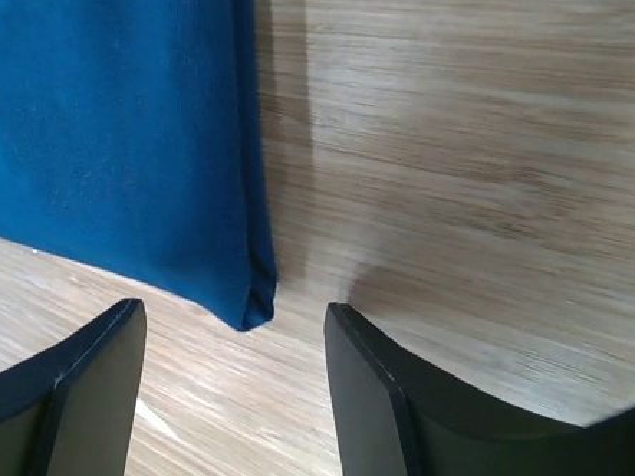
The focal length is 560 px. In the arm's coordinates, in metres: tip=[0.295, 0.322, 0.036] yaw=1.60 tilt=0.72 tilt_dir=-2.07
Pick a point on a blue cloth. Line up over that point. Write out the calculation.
Blue cloth: pixel (33, 69)
Spot straight below the gripper: (238, 310)
Error right in the picture ≈ -0.059 m
Error up in the picture ≈ 0.057 m
Picture right, in the arm's axes = (cos(yaw), sin(yaw)) = (cos(1.60), sin(1.60)) = (-0.029, 1.000)
Picture up, in the arm's axes = (-sin(yaw), cos(yaw)) = (-1.000, -0.029)
Move = error right × picture right + error up × picture up = -0.059 × (-0.029, 1.000) + 0.057 × (-1.000, -0.029) = (-0.055, -0.061) m
New position = tip + move = (0.295, 0.322) + (-0.055, -0.061) = (0.240, 0.261) m
Distance to move = √((-0.055)² + (-0.061)²) = 0.082 m
Lined up already (within 0.02 m)? 0.082 ≥ 0.02, so no
